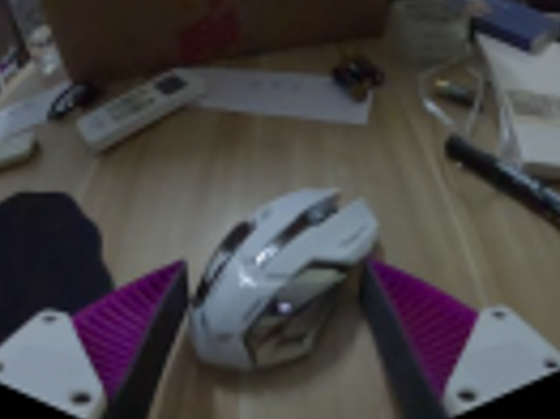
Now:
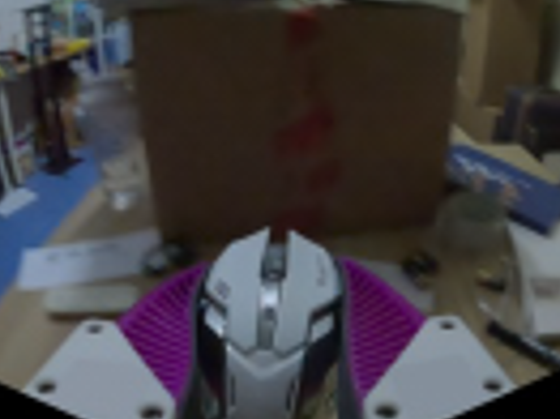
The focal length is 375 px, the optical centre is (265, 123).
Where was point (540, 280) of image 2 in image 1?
[523, 94]
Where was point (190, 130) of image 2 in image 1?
out of view
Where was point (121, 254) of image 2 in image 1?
[35, 108]
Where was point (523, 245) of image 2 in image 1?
[497, 58]
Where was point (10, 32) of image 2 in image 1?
out of view
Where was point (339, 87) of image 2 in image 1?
out of view
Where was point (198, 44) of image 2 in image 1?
out of view
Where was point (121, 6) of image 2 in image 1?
out of view
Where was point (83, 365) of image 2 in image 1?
on the gripper
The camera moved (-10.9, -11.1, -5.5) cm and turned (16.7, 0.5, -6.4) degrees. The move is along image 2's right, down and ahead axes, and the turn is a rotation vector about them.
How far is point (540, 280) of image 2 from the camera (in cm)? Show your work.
Match in image 1: (523, 94)
Lens distortion: too large to triangulate
Depth ≈ 33.6 cm
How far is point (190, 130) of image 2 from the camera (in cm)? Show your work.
Match in image 1: out of view, so can't triangulate
Depth ≈ 44.0 cm
